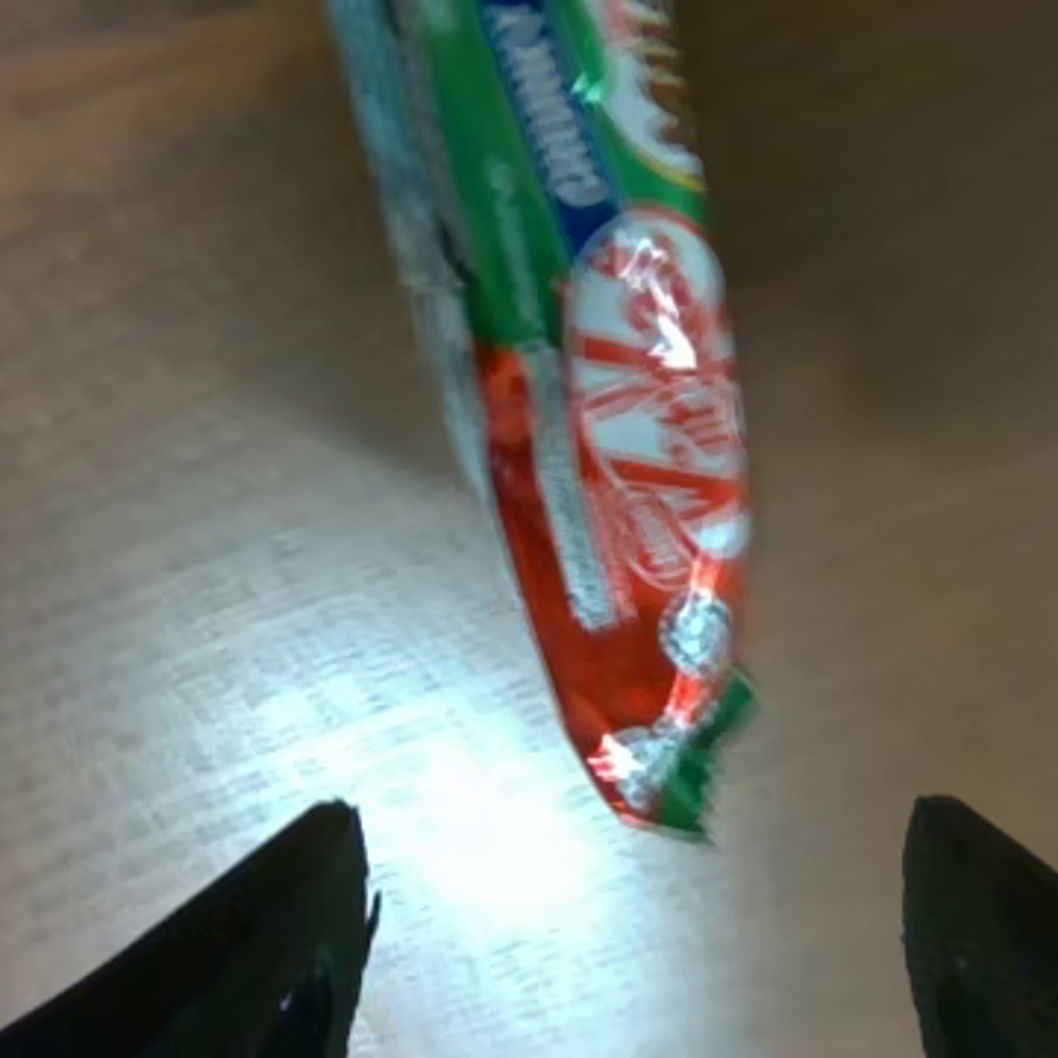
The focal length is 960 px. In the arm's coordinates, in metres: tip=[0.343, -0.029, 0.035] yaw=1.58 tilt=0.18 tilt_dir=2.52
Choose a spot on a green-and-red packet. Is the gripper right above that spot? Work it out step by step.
Green-and-red packet: pixel (524, 119)
Going straight down, the gripper lands at: (606, 780)
Offset right in the image ≈ -0.007 m
Offset up in the image ≈ 0.073 m
Image right, in the arm's axes = (cos(yaw), sin(yaw)) = (cos(1.58), sin(1.58)) = (-0.009, 1.000)
Image up, in the arm's axes = (-sin(yaw), cos(yaw)) = (-1.000, -0.009)
Move = offset right × image right + offset up × image up = -0.007 × (-0.009, 1.000) + 0.073 × (-1.000, -0.009) = (-0.073, -0.008) m
New position = tip + move = (0.343, -0.029) + (-0.073, -0.008) = (0.270, -0.037) m
Distance to move = √((-0.073)² + (-0.008)²) = 0.073 m
Lined up (within 0.02 m)? 0.073 ≥ 0.02, so no
